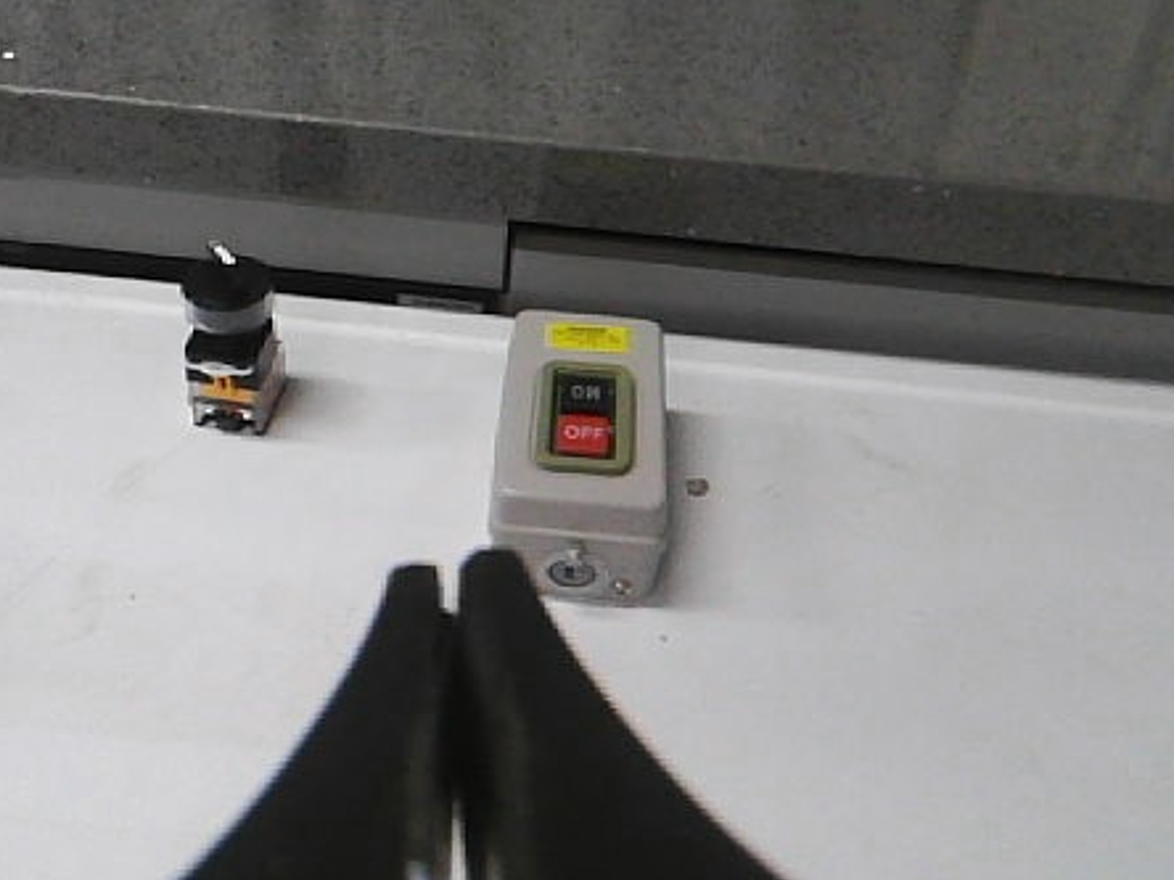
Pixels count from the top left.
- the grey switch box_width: 0.057 m.
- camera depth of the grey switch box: 0.427 m.
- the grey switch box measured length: 0.106 m.
